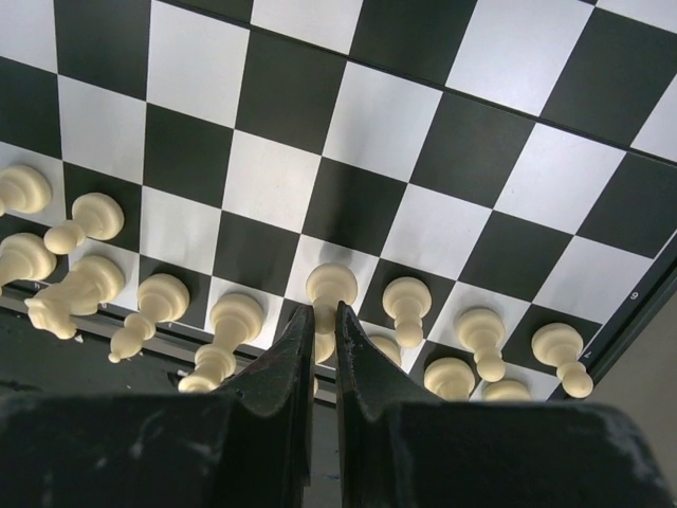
depth from camera for the point at x=502, y=278
Measure in cm. Reply in plain English.
The distance between the camera and the point at x=502, y=278 comes out to 17.9 cm.
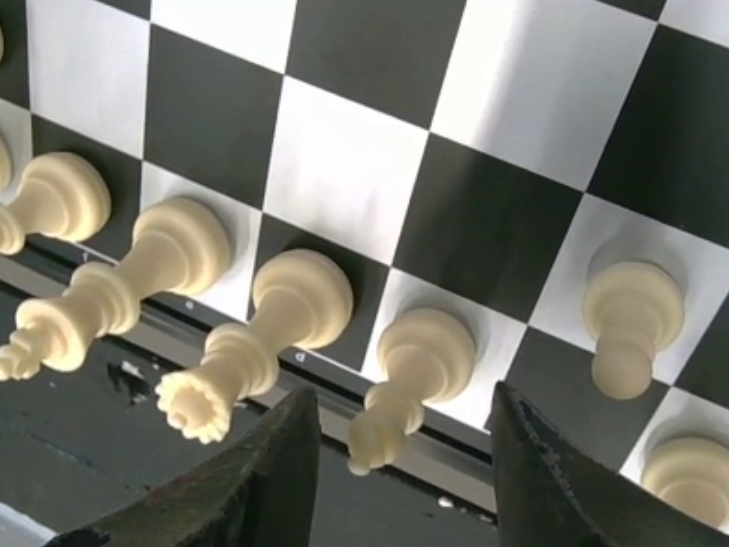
depth from camera for the point at x=693, y=134
Measure in cm. Reply in plain English.
The distance between the camera and the point at x=693, y=134 comes out to 13.4 cm.
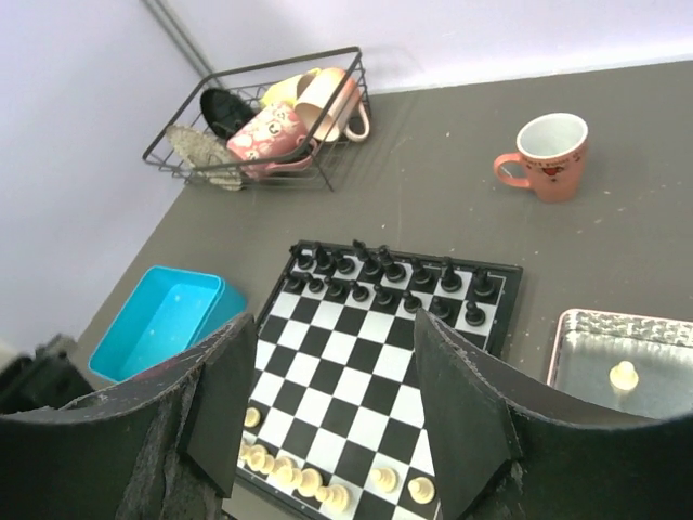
depth from camera for the point at x=308, y=42
Measure in cm. Reply in plain English.
The distance between the camera and the point at x=308, y=42 comes out to 80.4 cm.
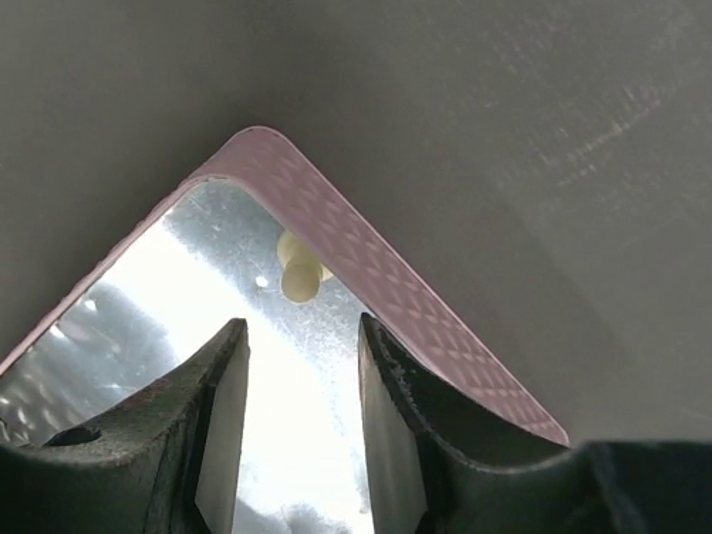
depth from camera for the point at x=236, y=132
Measure in cm. Reply in plain English.
The distance between the camera and the point at x=236, y=132 comes out to 17.3 cm.
